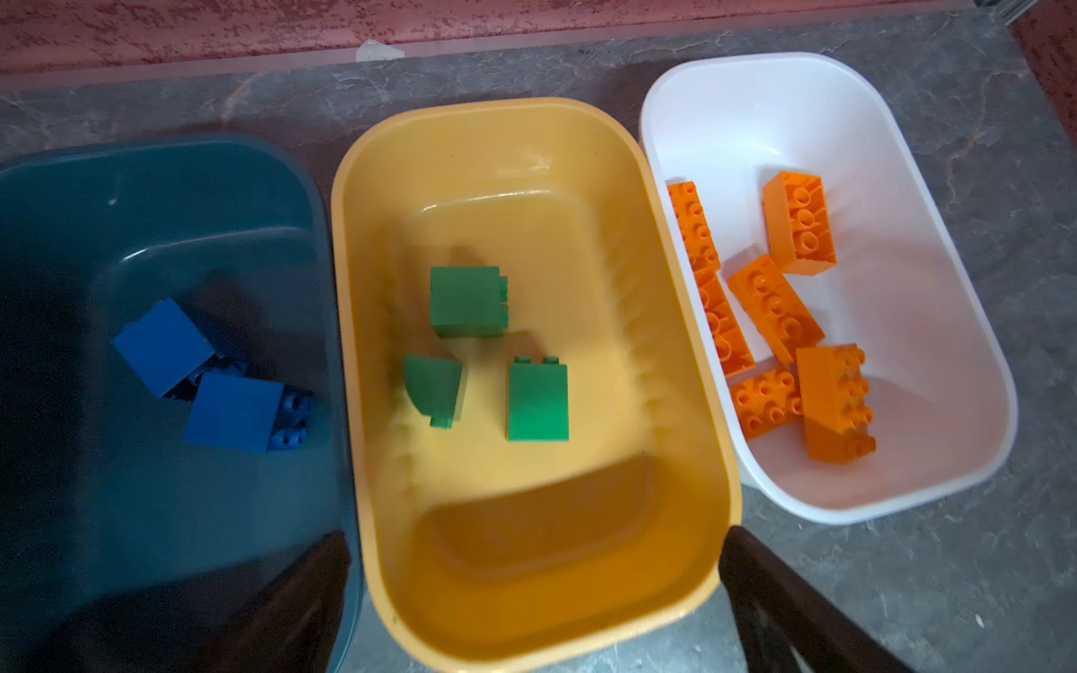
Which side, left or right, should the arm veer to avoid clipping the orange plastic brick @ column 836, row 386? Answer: Left
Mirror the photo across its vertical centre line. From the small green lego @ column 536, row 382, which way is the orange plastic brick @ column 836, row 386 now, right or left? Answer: Left
